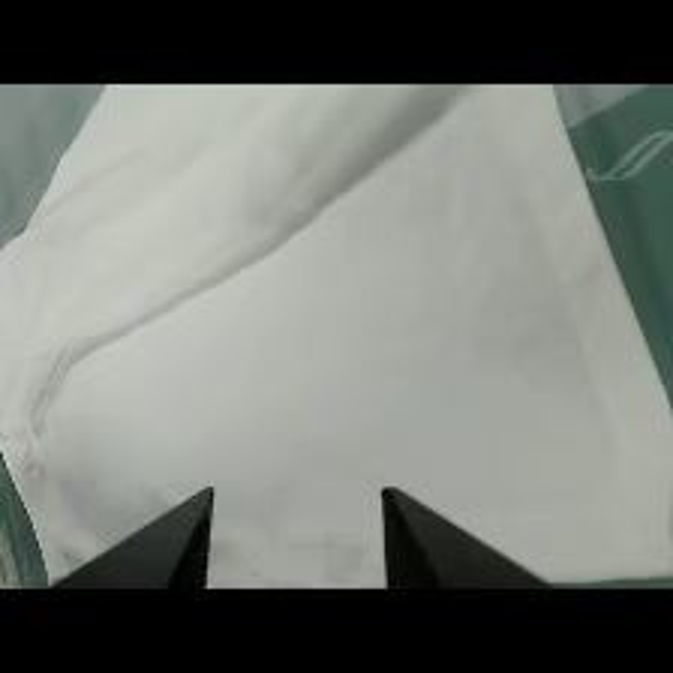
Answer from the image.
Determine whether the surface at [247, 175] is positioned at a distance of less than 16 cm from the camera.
No
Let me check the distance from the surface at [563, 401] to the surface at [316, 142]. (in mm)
Approximately 166 mm.
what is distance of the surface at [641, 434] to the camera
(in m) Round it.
I'd say 0.23 m.
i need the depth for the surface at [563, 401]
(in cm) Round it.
It's roughly 25 cm from the lens.
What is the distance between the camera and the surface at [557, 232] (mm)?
244 mm.
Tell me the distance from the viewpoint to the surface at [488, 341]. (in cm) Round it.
27 cm, roughly.
